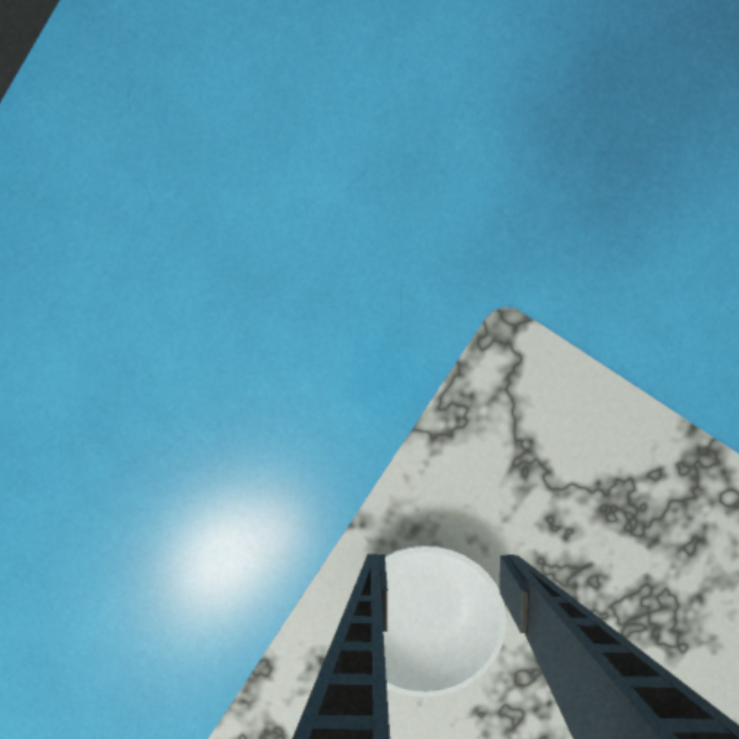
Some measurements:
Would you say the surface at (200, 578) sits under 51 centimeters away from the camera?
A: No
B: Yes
B
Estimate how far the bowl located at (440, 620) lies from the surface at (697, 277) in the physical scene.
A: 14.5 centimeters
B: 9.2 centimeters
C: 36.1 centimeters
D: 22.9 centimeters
D
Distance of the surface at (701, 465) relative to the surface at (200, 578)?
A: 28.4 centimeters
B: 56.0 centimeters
A
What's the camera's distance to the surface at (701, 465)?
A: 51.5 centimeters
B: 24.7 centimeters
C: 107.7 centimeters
B
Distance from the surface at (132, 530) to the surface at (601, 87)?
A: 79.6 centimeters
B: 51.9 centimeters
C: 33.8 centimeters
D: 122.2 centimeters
C
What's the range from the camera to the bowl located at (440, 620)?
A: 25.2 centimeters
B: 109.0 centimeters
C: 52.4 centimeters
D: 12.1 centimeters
A
